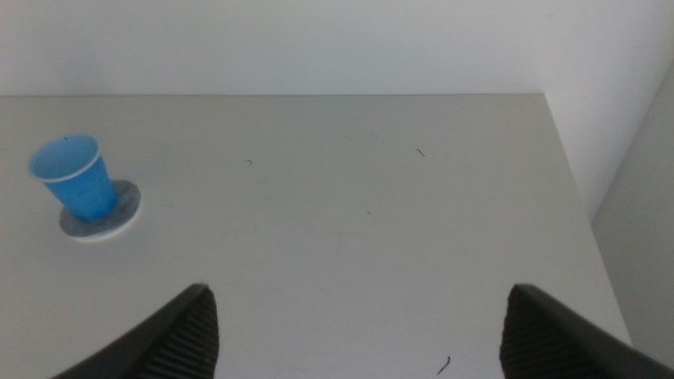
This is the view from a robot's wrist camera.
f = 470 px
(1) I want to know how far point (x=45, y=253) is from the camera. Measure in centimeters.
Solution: Roughly 50.8cm.
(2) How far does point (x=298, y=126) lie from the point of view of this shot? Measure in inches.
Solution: 24.7in.
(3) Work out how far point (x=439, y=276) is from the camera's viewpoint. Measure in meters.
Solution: Around 0.454m.
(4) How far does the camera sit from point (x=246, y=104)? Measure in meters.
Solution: Somewhere near 0.668m.
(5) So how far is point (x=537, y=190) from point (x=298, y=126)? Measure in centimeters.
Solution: I get 30.0cm.
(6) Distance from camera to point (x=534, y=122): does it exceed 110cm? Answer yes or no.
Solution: No
